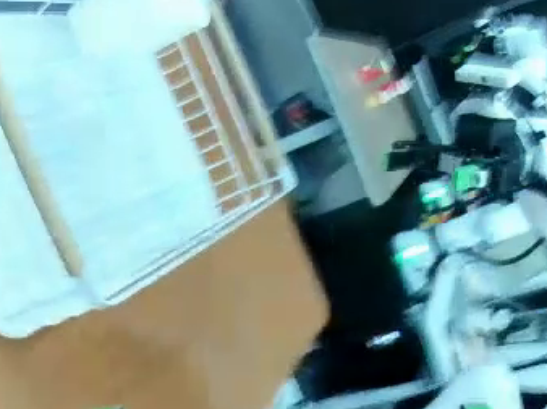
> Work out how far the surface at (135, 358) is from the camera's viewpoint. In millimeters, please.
roughly 585 mm
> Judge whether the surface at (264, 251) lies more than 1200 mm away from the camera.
no
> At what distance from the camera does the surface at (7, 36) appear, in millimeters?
roughly 568 mm
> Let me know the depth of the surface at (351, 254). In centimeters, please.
roughly 202.4 cm
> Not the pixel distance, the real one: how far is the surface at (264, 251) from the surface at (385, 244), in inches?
roughly 43.7 in
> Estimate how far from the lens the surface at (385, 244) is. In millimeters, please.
roughly 1963 mm
